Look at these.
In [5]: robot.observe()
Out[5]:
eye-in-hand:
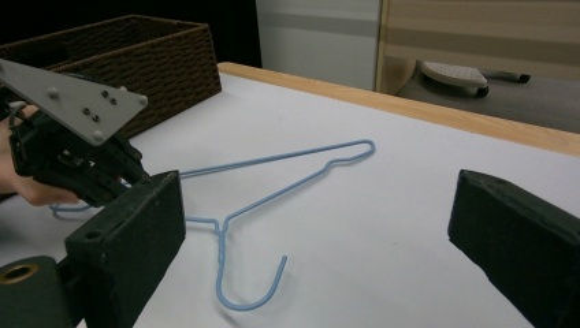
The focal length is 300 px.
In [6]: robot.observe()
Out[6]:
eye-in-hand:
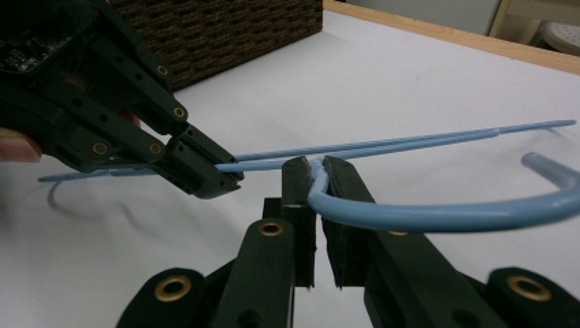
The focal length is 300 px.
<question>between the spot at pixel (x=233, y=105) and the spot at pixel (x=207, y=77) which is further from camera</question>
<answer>spot at pixel (x=207, y=77)</answer>
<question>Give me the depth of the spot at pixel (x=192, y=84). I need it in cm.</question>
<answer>32.9</answer>
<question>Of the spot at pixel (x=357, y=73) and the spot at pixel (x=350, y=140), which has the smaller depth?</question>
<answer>spot at pixel (x=350, y=140)</answer>
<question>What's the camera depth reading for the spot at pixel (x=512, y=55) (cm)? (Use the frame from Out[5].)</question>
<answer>113.6</answer>
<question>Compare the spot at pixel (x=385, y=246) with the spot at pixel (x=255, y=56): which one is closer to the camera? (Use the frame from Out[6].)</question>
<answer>spot at pixel (x=385, y=246)</answer>
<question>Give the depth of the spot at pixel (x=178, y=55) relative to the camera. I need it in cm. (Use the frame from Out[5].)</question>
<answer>47.1</answer>
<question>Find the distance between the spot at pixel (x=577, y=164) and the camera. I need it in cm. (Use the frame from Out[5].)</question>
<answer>32.1</answer>
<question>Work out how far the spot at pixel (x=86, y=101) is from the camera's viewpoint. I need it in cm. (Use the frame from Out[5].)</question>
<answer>20.4</answer>
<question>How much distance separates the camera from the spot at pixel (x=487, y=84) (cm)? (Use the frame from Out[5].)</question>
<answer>175.1</answer>
